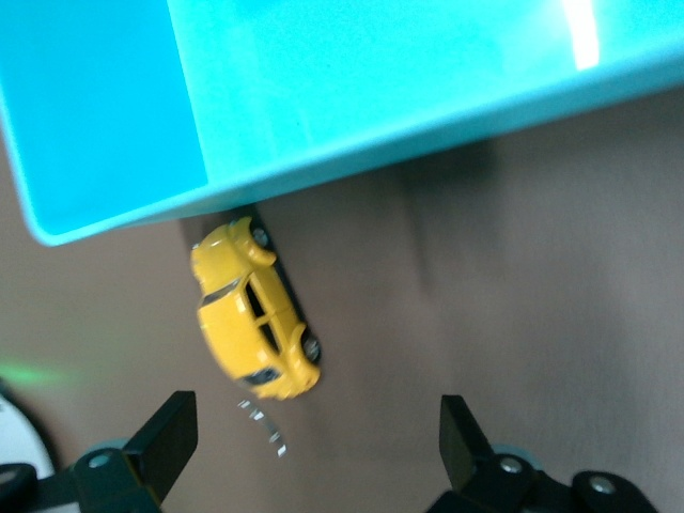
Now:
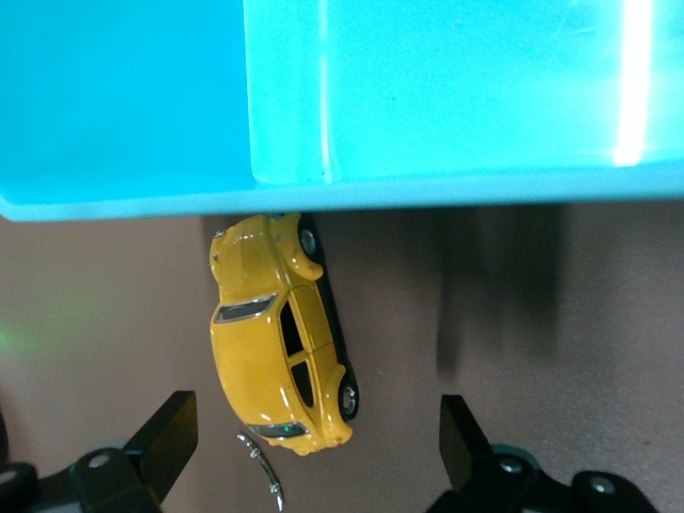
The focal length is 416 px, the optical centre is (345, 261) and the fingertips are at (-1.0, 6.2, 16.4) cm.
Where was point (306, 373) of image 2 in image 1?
[271, 330]
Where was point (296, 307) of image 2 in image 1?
[257, 283]
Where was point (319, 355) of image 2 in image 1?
[280, 317]
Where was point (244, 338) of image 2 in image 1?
[221, 312]
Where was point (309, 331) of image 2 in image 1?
[270, 300]
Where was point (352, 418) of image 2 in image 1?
[317, 361]
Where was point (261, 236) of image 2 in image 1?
[225, 240]
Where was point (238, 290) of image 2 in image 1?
[214, 280]
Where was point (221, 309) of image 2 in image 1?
[205, 297]
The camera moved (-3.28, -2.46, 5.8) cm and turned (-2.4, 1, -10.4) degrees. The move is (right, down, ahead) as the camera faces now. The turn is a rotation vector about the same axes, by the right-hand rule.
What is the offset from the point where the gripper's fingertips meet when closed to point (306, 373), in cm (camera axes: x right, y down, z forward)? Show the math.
Match in image 1: (271, 330)
Lens distortion: small
With the camera's turn undone = (271, 330) rotated by (2.4, -1, 10.4) degrees = (254, 297)
Disparity in y = 297 - 373 = -76 px
Pixels from centre = 297 - 261 = 36 px
Depth = (focal length * move down - pixels from centre * move ahead) / disparity = (416 * (-2.46) - 36 * 5.8) / (-76) = (-1023.36 - 208.8) / (-76) = -1232.16 / (-76) = 16.2 cm
Right of the camera = (x - centre x) * depth / focal length = (306 - 345) * 16.2 / 416 = -1.5 cm
Down from the camera = (y - centre y) * depth / focal length = (373 - 261) * 16.2 / 416 = 4.4 cm
Offset = (right, down, depth) - fingertips = (-1.5, 4.4, 16.2) - (-1.0, 6.2, 16.4) = (-0.5, -1.8, -0.2) cm
Between the fingers? no
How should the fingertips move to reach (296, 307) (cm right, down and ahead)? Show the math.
Match in image 1: (257, 283)
Lens distortion: small
With the camera's turn undone = (257, 283) rotated by (2.4, -1, 10.4) degrees = (249, 249)
Disparity in y = 249 - 307 = -58 px
Pixels from centre = 249 - 261 = -12 px
Depth = (focal length * move down - pixels from centre * move ahead) / disparity = (416 * (-2.46) - (-12) * 5.8) / (-58) = (-1023.36 - (-69.6)) / (-58) = -953.76 / (-58) = 16.4 cm
Right of the camera = (x - centre x) * depth / focal length = (296 - 345) * 16.4 / 416 = -1.9 cm
Down from the camera = (y - centre y) * depth / focal length = (307 - 261) * 16.4 / 416 = 1.8 cm
Offset = (right, down, depth) - fingertips = (-1.9, 1.8, 16.4) - (-1.0, 6.2, 16.4) = (-0.9, -4.4, 0.0) cm
Between the fingers? no
